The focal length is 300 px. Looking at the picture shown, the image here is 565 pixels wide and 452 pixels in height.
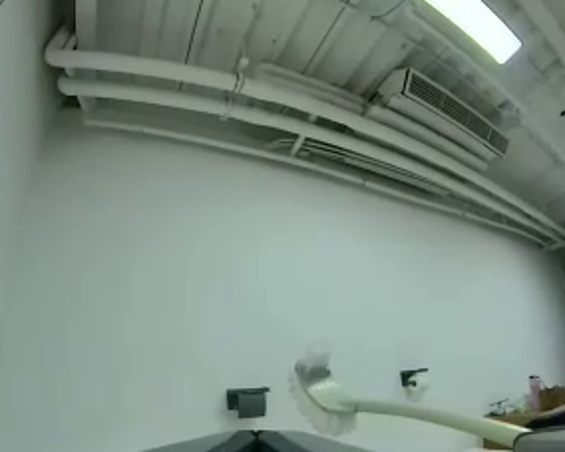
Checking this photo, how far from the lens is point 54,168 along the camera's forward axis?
4.537ft

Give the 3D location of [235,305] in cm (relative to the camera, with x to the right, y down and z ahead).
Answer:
(-23.3, 39.5, 144.5)

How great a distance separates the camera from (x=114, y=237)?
4.425ft

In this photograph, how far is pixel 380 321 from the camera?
5.895 ft

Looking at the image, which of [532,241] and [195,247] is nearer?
[195,247]

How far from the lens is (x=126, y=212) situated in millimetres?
1442

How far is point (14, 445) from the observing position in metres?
0.72

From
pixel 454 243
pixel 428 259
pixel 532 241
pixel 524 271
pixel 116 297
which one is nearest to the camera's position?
pixel 116 297

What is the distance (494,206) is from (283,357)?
2.77 meters

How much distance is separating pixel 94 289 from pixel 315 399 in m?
1.27

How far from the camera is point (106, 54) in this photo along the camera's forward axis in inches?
48.71

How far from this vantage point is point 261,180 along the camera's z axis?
194.6cm

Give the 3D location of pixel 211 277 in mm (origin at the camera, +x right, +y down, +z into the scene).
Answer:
(-356, 256, 1466)

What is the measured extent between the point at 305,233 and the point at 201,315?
2.745ft

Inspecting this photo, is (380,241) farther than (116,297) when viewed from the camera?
Yes

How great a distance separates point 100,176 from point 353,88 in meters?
1.69

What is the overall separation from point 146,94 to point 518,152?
10.385ft

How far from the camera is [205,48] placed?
5.511ft

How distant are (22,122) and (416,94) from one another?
213.5cm

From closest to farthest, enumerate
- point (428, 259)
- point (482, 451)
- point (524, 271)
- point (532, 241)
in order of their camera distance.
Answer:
point (482, 451) → point (428, 259) → point (524, 271) → point (532, 241)

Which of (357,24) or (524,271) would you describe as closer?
(357,24)

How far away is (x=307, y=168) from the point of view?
2.21 meters

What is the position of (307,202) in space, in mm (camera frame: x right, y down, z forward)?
(166, -161, 2027)
